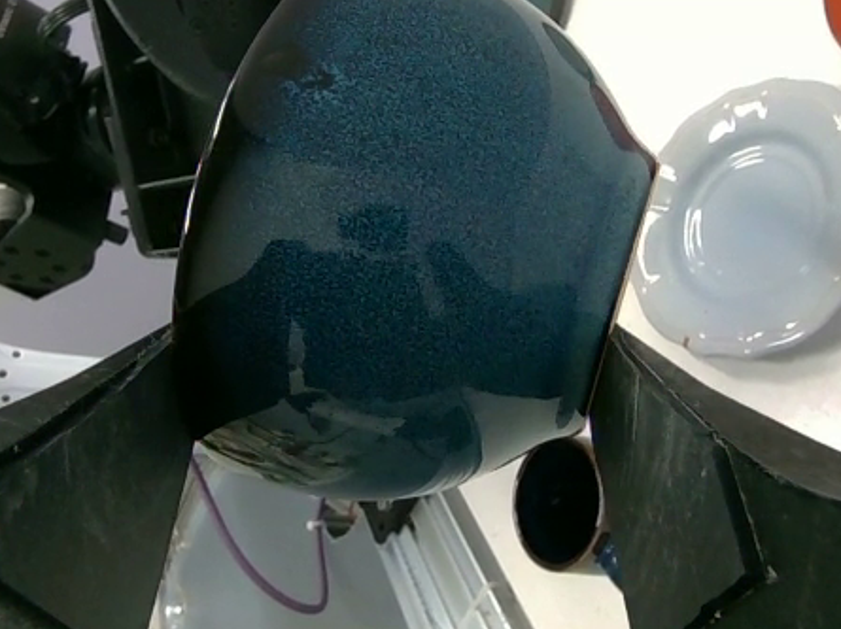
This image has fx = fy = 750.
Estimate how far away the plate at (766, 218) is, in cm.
38.0
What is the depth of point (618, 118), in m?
0.142
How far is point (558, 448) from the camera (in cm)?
37.5
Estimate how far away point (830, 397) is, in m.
0.337
